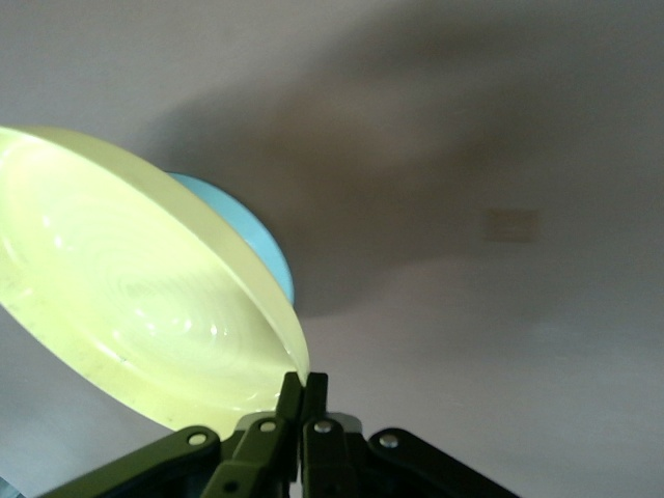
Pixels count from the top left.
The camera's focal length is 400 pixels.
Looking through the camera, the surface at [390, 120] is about 0.231m away.
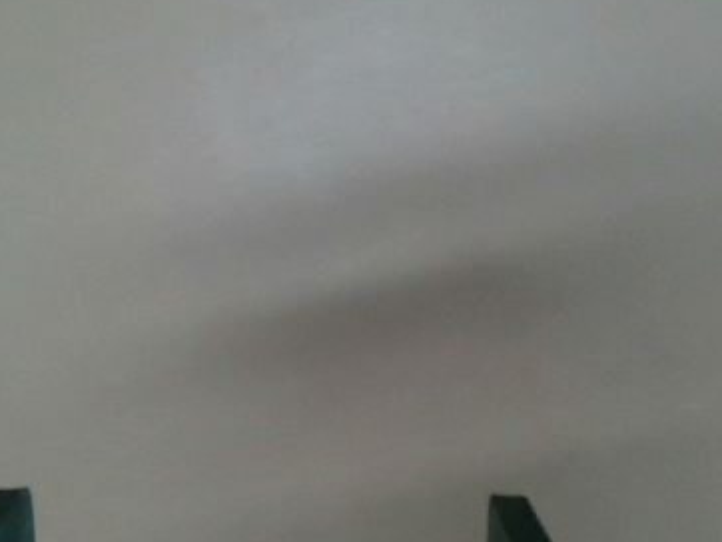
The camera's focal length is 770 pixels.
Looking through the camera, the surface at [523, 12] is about 0.466m away.
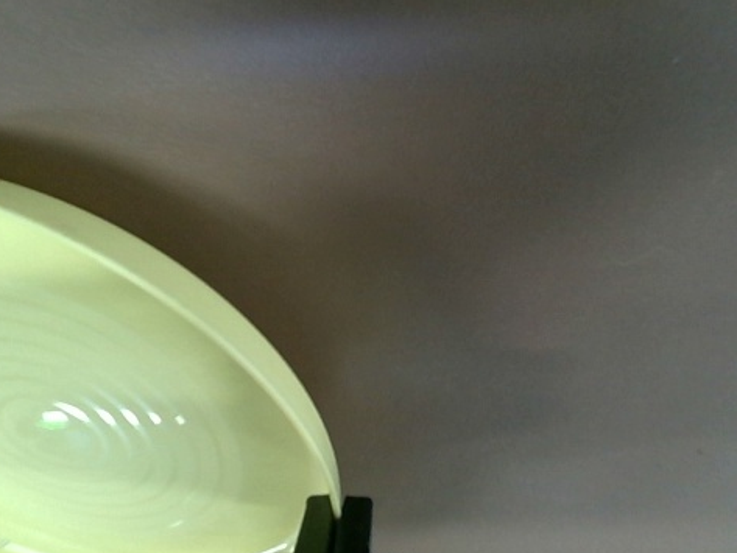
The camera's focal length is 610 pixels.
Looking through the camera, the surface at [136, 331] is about 0.151m away.
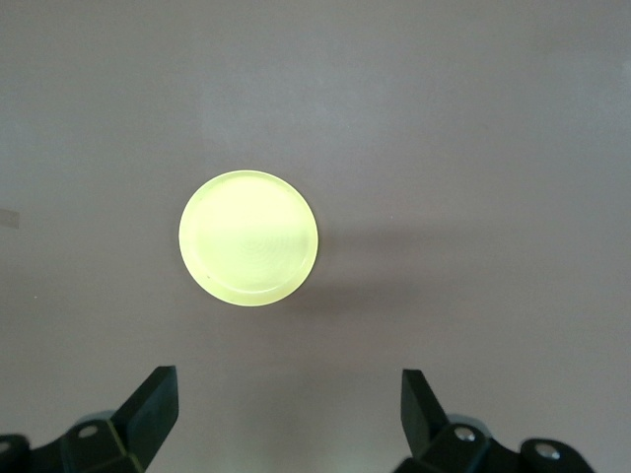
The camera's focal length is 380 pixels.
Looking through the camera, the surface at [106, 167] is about 0.510m away.
